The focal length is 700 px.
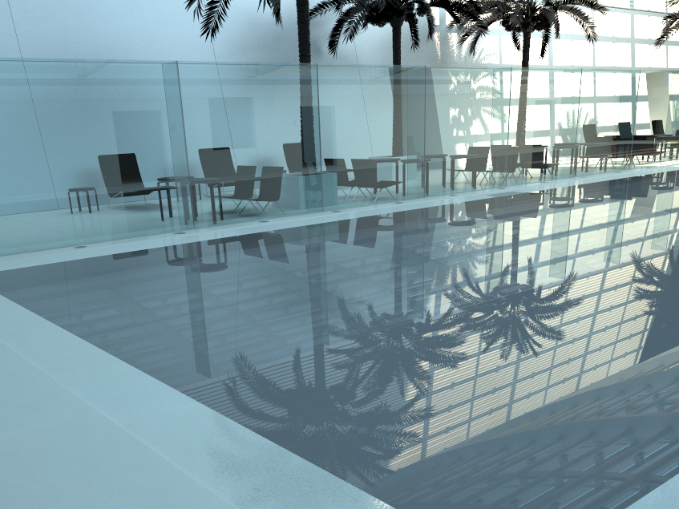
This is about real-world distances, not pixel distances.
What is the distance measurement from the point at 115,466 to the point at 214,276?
5106 millimetres

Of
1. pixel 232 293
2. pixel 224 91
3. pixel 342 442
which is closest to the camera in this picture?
pixel 342 442

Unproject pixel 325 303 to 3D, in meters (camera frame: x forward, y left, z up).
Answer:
(6.93, 0.13, -0.48)

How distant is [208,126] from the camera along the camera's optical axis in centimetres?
1232

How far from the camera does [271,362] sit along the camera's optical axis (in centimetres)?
518

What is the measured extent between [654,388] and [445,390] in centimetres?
132

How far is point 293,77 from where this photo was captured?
13.3 meters

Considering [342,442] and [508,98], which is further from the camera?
[508,98]

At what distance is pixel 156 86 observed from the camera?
38.3ft

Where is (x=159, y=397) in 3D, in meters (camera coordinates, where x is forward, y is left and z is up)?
(4.52, 1.19, -0.93)

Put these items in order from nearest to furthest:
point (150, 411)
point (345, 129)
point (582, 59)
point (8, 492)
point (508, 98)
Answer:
point (8, 492) → point (150, 411) → point (345, 129) → point (508, 98) → point (582, 59)

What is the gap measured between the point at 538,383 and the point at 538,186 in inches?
542

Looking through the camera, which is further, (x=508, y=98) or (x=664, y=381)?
(x=508, y=98)

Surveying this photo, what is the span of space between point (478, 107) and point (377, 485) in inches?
565

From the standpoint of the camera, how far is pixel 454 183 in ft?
54.0

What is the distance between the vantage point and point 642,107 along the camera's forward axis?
21141 millimetres

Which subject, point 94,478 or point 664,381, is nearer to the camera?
point 94,478

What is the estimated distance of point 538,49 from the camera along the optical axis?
28.8 m

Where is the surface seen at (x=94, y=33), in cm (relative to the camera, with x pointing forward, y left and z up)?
(1778, 584, 515)

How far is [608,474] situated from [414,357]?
205 cm

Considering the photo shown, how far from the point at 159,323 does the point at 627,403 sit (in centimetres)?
408

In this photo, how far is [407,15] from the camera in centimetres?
2031

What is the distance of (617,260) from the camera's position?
846cm
